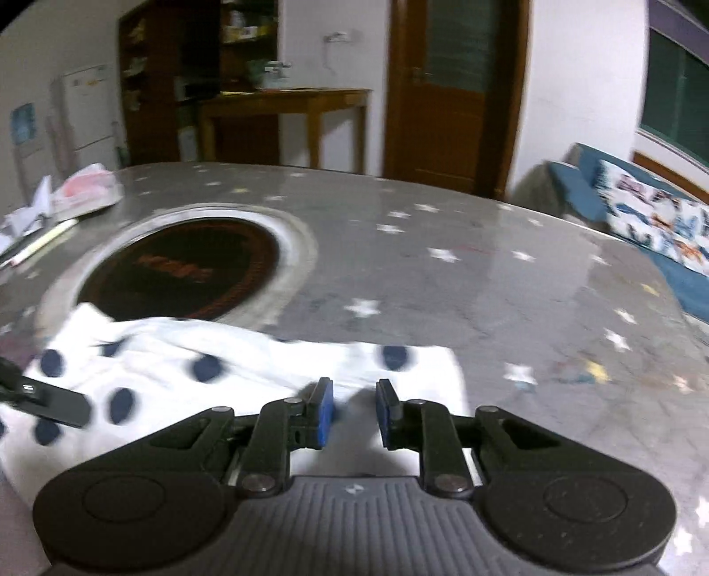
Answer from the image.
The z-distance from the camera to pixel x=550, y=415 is 0.2m.
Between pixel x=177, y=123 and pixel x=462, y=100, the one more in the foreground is pixel x=462, y=100.
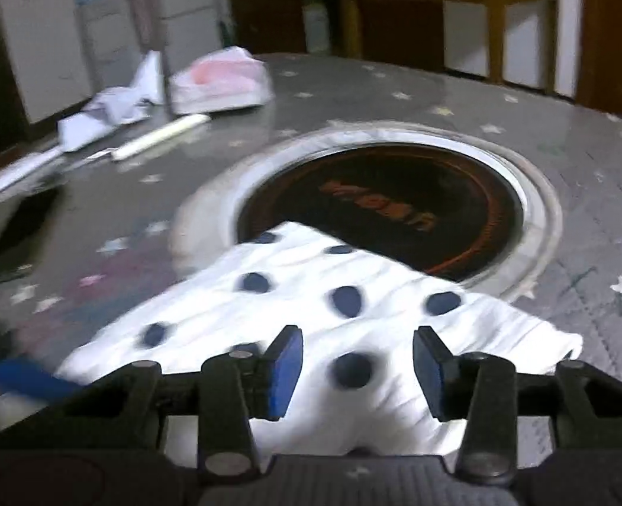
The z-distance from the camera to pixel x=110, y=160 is 0.5m.
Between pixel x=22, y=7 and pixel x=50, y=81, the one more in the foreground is pixel x=22, y=7.
